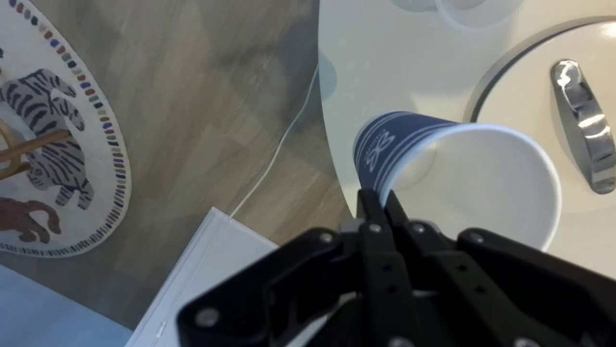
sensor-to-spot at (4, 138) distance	4 ft.
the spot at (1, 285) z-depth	6 ft.
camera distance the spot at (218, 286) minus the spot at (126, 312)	-6 ft.
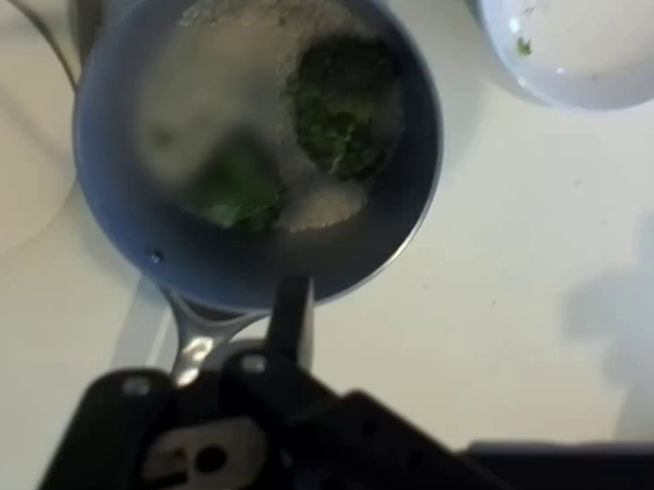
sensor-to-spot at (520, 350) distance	2 ft.
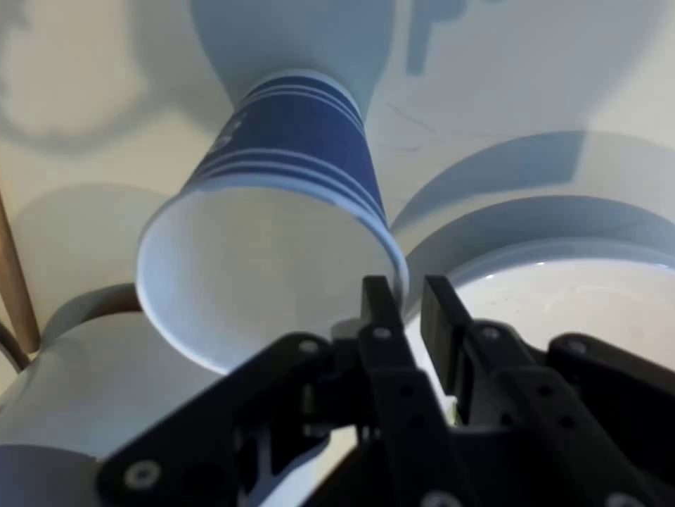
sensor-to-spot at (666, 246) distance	1 ft.
